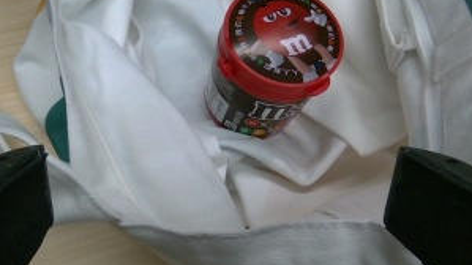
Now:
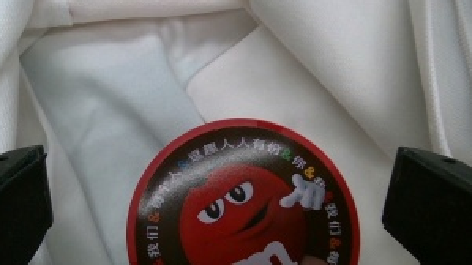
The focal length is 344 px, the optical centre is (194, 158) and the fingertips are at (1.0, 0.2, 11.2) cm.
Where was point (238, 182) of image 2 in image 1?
[283, 7]
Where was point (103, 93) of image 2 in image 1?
[174, 13]
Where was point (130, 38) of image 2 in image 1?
out of view
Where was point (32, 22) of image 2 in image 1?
out of view
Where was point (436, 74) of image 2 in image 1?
out of view
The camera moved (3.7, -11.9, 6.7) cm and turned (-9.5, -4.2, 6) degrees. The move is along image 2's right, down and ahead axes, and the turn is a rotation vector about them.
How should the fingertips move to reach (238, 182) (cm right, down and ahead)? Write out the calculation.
In image 1: (283, 7)
Lens distortion: small
Corrected for the turn = (283, 7) rotated by (9.5, 4.2, -6) degrees = (299, -83)
Parallax in y = -83 − 182 = -265 px
Pixels from centre = -83 − 158 = -241 px
Depth = (focal length × move down − pixels from centre × move ahead) ÷ parallax = (344 × (-11.9) − (-241) × 6.7) ÷ (-265) = (-4093.6 − (-1614.7)) ÷ (-265) = -2478.9 ÷ (-265) = 9.4 cm
Right of the camera = (x − centre x) × depth ÷ focal length = (238 − 194) × 9.4 ÷ 344 = 1.2 cm
Down from the camera = (y − centre y) × depth ÷ focal length = (182 − 158) × 9.4 ÷ 344 = 0.7 cm
Offset = (right, down, depth) − fingertips = (1.2, 0.7, 9.4) − (1.0, 0.2, 11.2) = (0.2, 0.5, -1.8) cm
Between the fingers? yes
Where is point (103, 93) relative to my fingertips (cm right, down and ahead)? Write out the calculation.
In image 1: (174, 13)
Lens distortion: small
Corrected for the turn = (174, 13) rotated by (9.5, 4.2, -6) degrees = (179, -57)
Parallax in y = -57 − 93 = -150 px
Pixels from centre = -57 − 158 = -215 px
Depth = (focal length × move down − pixels from centre × move ahead) ÷ parallax = (344 × (-11.9) − (-215) × 6.7) ÷ (-150) = (-4093.6 − (-1440.5)) ÷ (-150) = -2653.1 ÷ (-150) = 17.7 cm
Right of the camera = (x − centre x) × depth ÷ focal length = (103 − 194) × 17.7 ÷ 344 = -4.7 cm
Down from the camera = (y − centre y) × depth ÷ focal length = (93 − 158) × 17.7 ÷ 344 = -3.3 cm
Offset = (right, down, depth) − fingertips = (-4.7, -3.3, 17.7) − (1.0, 0.2, 11.2) = (-5.7, -3.5, 6.5) cm
Between the fingers? no
